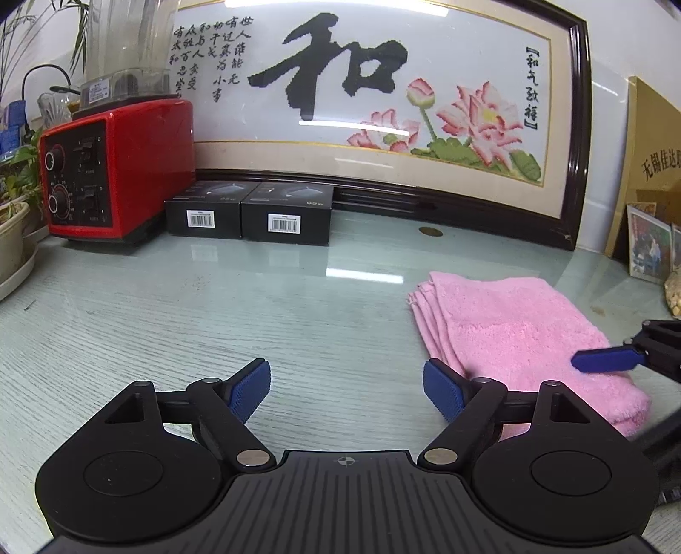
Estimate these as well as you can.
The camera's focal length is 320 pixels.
How far from the camera would you say the spot at 493,258 is? Use a full sentence.
Answer: Along the camera's viewing axis, the spot at 493,258 is 38.8 centimetres out.
In this picture, how far from the camera is the spot at 181,295? Use a full sentence.
Answer: From the viewpoint of this photo, the spot at 181,295 is 25.3 centimetres away.
Along the viewing direction, how far away is the spot at 326,28? Use a full sentence.
Answer: The distance between the lens and the spot at 326,28 is 37.0 centimetres.
Tell me how far it is between the spot at 576,167 and the spot at 326,28. Use a full sentence.
Answer: A string stretched from the spot at 576,167 to the spot at 326,28 would measure 46.2 centimetres.
